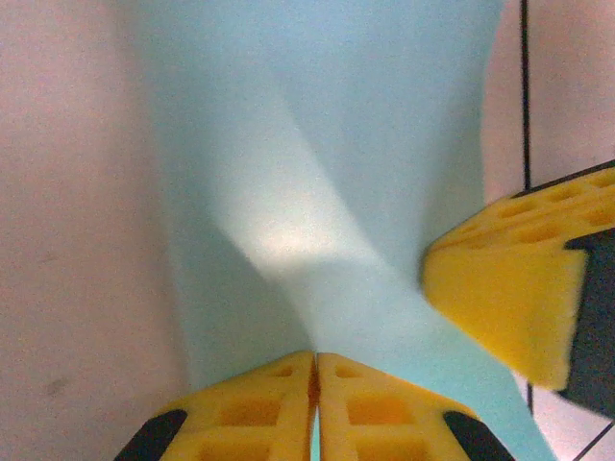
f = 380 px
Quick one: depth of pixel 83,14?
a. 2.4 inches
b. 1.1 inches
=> a.
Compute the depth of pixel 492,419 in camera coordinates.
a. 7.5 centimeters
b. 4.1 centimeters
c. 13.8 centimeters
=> c.
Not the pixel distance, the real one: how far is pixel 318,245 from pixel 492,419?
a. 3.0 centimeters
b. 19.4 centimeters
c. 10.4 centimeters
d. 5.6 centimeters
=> c.
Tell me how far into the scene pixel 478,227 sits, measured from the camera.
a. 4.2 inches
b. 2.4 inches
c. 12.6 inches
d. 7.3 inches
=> a.
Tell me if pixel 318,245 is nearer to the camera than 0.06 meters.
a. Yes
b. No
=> b.
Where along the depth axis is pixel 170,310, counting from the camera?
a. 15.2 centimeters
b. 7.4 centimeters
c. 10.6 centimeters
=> b.
